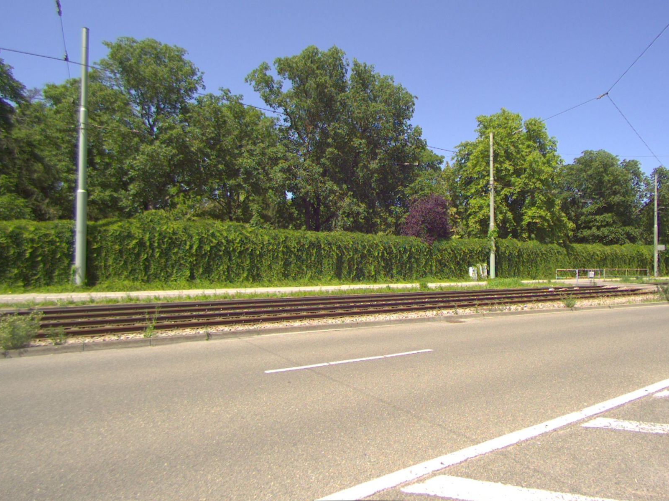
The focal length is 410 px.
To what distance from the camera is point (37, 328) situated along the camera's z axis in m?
8.35

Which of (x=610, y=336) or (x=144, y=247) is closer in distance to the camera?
(x=610, y=336)

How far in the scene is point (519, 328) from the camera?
865 cm

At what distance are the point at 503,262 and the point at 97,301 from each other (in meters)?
26.7

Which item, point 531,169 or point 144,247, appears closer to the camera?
point 144,247

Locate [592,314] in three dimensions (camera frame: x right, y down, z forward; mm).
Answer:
(7147, 1712, 10935)

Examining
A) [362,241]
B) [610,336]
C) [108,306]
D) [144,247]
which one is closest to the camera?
[610,336]

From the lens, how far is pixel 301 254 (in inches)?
888

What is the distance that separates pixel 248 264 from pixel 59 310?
10461 millimetres

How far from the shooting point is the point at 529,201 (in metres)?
40.3

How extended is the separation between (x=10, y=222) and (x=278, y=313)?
42.4 feet

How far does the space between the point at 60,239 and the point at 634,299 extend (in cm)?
2239

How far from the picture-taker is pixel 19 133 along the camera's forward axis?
104 ft

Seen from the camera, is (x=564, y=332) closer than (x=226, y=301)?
Yes

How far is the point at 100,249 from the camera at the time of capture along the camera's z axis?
1808 cm

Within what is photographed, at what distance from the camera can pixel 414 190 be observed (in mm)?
31571

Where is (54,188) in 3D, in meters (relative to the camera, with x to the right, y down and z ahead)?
(-24.28, -5.15, 37.61)

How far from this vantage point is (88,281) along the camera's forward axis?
17.9 metres

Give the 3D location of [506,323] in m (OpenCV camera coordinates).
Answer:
(4.07, 1.65, 9.47)

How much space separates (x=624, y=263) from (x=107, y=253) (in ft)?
146

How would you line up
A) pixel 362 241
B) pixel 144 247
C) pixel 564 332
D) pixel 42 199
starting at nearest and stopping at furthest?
pixel 564 332 → pixel 144 247 → pixel 362 241 → pixel 42 199

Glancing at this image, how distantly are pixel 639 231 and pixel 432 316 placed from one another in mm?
47896

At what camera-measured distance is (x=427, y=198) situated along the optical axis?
28.0 metres
